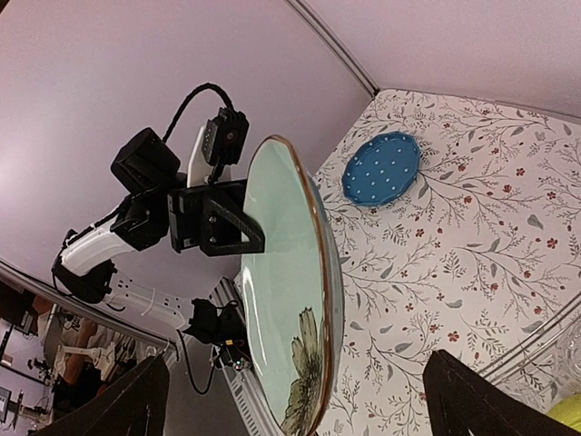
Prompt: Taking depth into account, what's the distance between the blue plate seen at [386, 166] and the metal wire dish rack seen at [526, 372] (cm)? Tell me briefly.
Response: Estimated: 48.7 centimetres.

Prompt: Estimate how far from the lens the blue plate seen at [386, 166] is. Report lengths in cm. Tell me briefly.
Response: Approximately 64.7 centimetres.

